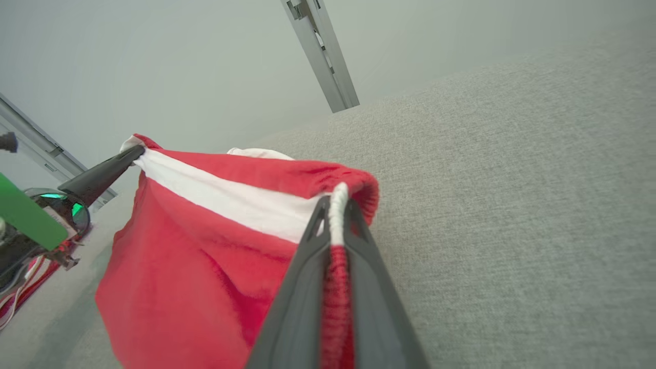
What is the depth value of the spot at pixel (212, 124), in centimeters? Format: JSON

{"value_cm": 71.9}

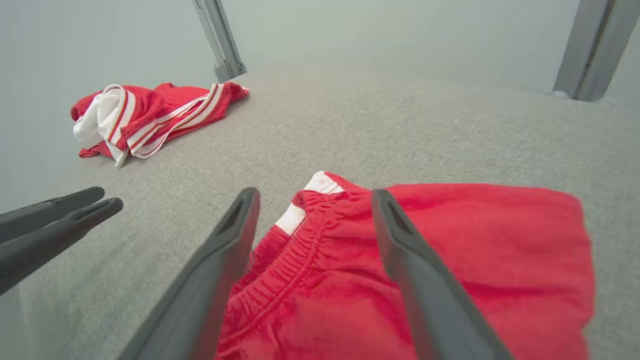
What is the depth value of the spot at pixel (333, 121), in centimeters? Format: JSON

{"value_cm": 30.9}

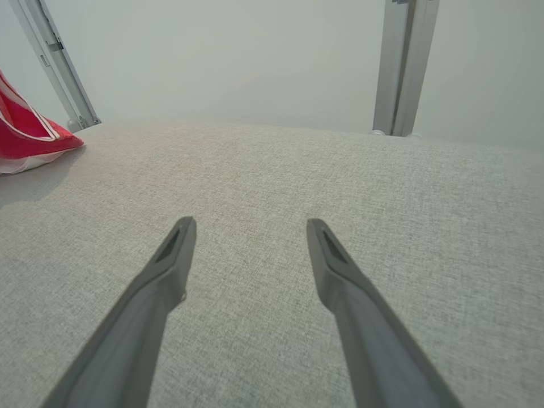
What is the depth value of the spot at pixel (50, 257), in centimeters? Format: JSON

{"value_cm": 20.5}

